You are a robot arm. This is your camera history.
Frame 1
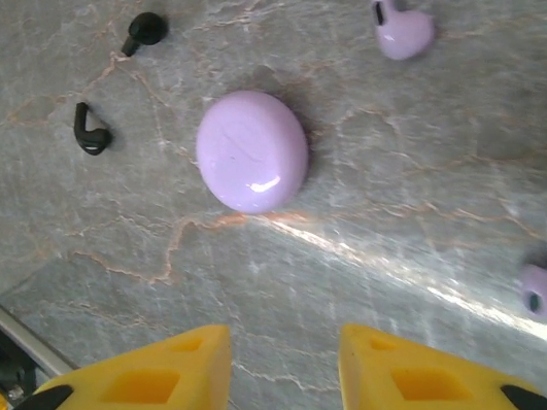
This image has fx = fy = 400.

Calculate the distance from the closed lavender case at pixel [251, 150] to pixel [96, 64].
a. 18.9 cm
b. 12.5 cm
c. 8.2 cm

b

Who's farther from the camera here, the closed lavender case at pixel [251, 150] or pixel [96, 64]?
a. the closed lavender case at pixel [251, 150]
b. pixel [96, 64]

b

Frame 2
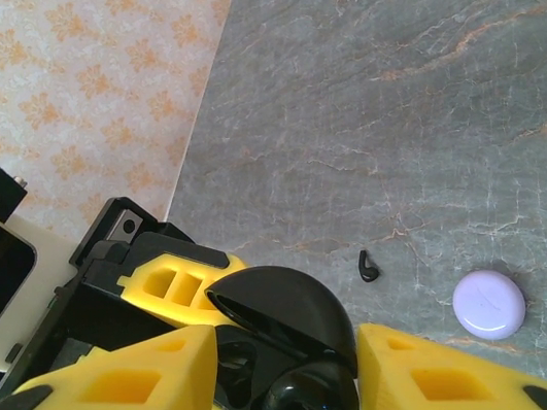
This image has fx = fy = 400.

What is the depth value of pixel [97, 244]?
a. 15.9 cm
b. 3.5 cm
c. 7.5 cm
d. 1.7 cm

a

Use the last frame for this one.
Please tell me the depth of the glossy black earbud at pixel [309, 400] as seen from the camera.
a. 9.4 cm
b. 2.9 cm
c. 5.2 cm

a

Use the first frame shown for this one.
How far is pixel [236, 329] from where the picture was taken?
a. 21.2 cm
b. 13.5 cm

a

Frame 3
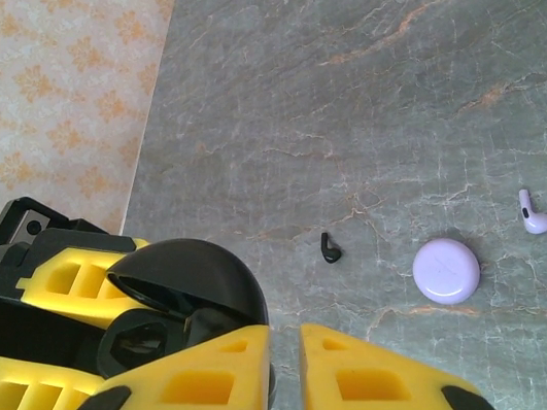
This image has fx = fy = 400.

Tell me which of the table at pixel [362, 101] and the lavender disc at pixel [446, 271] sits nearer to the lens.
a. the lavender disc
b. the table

a

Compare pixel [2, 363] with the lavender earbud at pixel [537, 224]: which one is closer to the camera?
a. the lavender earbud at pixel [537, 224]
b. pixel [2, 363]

b

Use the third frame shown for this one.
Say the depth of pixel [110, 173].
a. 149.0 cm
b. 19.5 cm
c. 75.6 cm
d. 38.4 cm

c

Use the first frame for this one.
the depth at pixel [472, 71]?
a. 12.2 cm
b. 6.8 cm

a

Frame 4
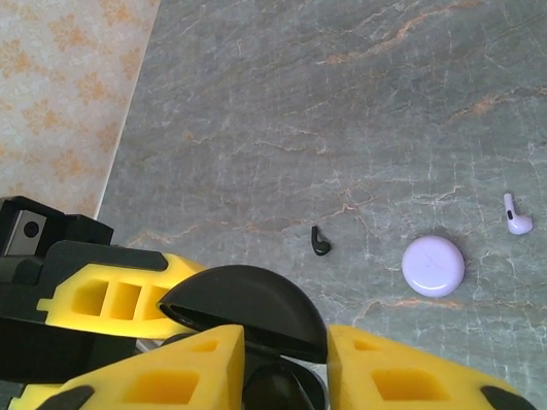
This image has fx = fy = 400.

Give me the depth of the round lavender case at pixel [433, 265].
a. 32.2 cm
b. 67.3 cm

a

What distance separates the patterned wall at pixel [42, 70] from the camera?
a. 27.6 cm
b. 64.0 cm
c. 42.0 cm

b

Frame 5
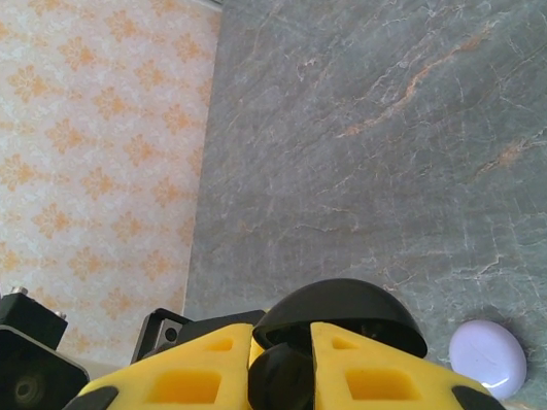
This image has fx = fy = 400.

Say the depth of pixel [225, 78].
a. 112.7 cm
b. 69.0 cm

b

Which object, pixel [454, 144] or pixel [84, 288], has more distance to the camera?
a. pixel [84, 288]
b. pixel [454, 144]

a

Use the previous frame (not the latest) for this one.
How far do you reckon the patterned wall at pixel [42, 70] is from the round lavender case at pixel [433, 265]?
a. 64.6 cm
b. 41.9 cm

a

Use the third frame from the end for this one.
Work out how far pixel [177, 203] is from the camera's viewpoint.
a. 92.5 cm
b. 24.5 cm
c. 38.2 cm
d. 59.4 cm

d

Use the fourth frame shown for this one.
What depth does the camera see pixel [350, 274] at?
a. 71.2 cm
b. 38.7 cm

b

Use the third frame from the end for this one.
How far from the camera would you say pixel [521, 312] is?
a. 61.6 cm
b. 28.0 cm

b

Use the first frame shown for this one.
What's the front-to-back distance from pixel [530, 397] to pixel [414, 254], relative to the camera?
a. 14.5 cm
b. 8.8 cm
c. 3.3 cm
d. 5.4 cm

b

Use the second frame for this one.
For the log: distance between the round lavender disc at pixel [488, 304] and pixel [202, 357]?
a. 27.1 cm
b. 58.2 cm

a

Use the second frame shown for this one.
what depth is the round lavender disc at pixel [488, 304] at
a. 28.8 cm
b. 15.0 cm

a

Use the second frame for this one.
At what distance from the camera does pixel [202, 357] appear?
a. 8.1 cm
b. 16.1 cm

a

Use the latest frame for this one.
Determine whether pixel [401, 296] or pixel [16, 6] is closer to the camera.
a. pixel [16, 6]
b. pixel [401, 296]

b

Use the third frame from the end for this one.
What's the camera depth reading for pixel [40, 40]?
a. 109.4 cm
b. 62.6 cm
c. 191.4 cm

b

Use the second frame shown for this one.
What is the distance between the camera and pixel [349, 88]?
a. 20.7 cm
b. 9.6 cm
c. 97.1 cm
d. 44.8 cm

d

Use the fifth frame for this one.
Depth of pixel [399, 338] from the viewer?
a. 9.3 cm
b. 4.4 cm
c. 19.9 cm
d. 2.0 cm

a

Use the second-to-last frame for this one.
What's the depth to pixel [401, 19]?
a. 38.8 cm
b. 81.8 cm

a

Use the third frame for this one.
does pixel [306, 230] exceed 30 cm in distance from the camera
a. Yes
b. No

a

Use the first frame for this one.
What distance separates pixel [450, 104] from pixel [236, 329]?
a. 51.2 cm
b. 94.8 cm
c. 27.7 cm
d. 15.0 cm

d

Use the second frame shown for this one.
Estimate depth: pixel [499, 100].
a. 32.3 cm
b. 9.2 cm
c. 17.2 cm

a

